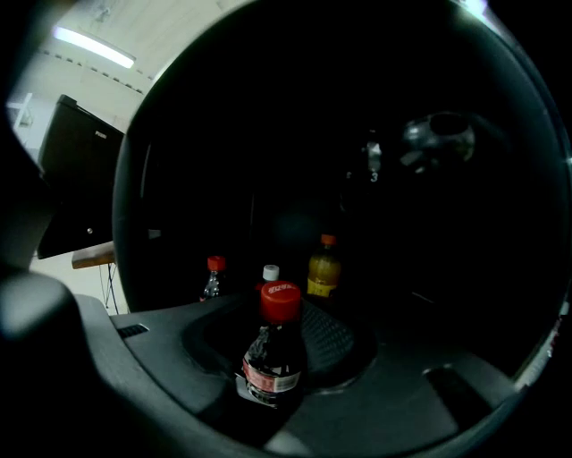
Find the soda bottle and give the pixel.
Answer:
(273,352)

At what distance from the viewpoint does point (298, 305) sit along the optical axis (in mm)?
93

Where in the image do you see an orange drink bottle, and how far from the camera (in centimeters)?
[323,267], 23.9 centimeters
